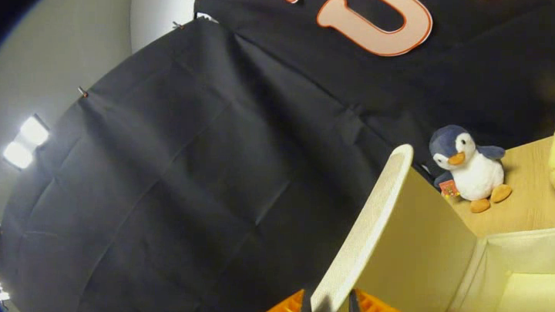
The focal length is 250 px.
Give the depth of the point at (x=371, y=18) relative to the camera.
584 mm.
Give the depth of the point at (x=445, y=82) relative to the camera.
584 mm.
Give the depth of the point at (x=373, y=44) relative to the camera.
662 mm.
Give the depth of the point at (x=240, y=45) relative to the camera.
1029 mm.
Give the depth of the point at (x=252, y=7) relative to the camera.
835 mm.
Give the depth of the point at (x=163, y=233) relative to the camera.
752 mm.
